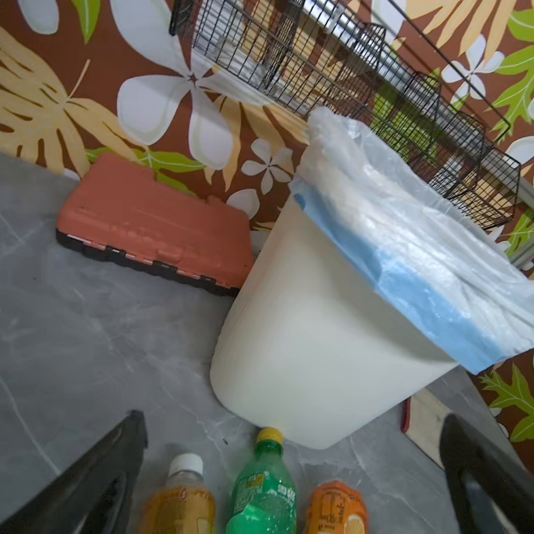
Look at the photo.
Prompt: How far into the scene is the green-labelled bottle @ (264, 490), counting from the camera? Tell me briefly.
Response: Somewhere near 10.6 inches.

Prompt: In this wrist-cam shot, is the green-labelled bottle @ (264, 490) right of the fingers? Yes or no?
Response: no

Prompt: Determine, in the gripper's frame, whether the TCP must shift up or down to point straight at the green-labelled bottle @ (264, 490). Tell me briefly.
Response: Go down.

